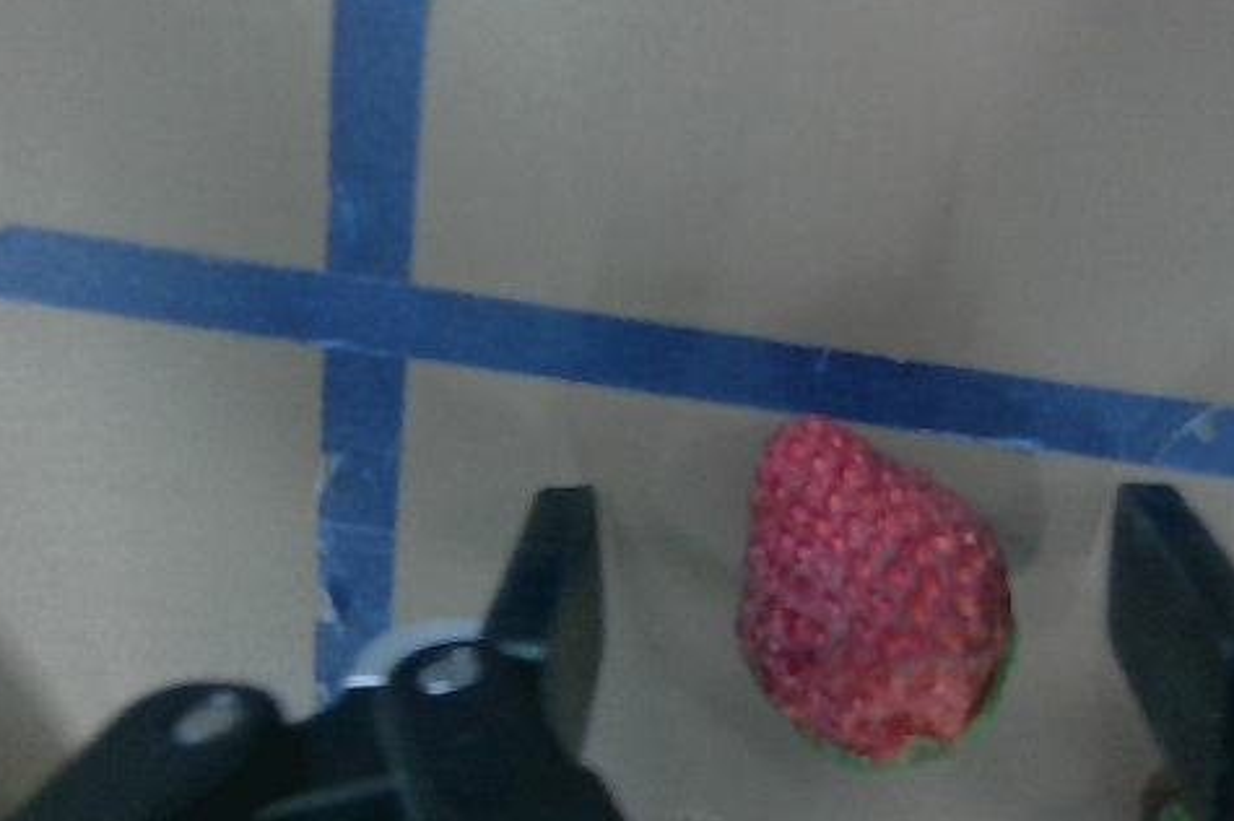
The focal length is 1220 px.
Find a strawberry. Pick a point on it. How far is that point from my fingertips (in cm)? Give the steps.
Where the fingertips would meet: pixel (855, 550), depth ≈ 15.9 cm
Strawberry: pixel (871, 617), depth ≈ 12.8 cm
Ahead = object depth - fingertip depth = 12.8 - 15.9 = -3.1 cm
Right of the fingertips ≈ -0.1 cm
Down from the fingertips ≈ -0.1 cm
Total distance = √(ahead² + right² + down²) = √((-3.1)² + (-0.1)² + (-0.1)²) = 3.1 cm
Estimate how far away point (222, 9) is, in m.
0.128
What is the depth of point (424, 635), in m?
0.153
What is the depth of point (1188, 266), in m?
0.138
